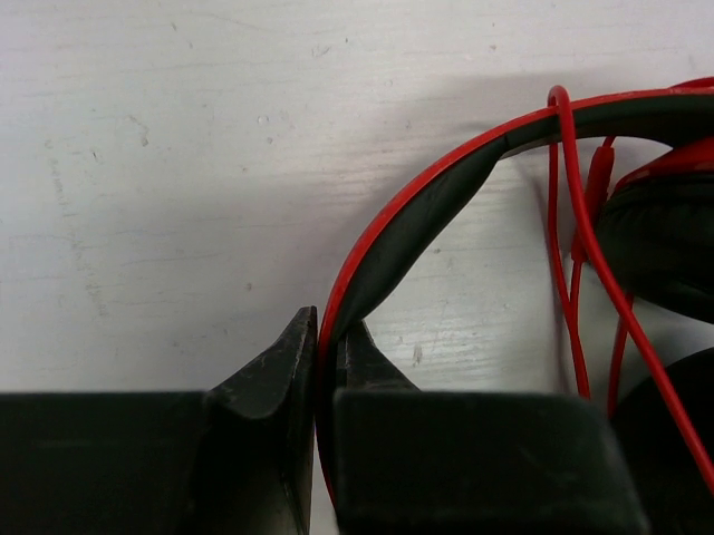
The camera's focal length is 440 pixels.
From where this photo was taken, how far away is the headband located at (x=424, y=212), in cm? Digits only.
12

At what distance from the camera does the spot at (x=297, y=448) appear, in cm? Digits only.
8

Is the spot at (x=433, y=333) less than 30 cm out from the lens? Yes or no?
Yes.

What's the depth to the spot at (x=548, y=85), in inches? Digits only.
7

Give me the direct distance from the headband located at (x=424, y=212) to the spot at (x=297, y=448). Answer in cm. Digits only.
7

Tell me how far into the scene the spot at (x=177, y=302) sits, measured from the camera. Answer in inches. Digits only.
6

